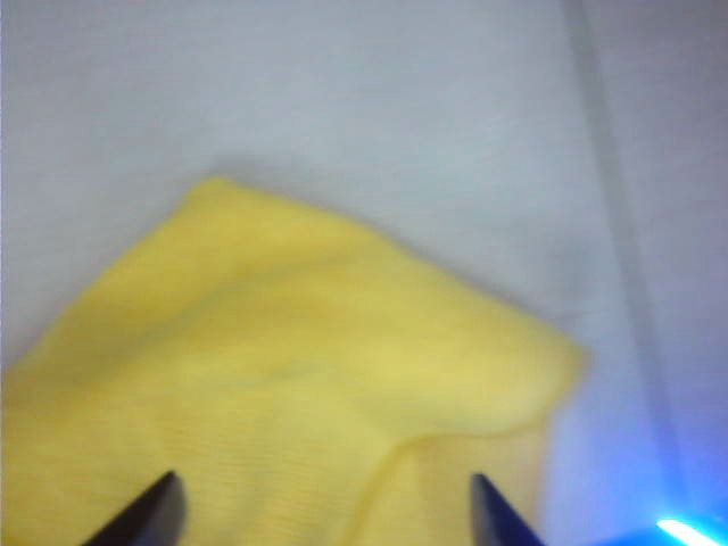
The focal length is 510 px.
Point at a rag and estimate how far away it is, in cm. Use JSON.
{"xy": [319, 353], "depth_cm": 19.4}
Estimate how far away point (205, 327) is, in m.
0.187
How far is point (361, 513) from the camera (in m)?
0.197
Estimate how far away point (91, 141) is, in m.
0.185
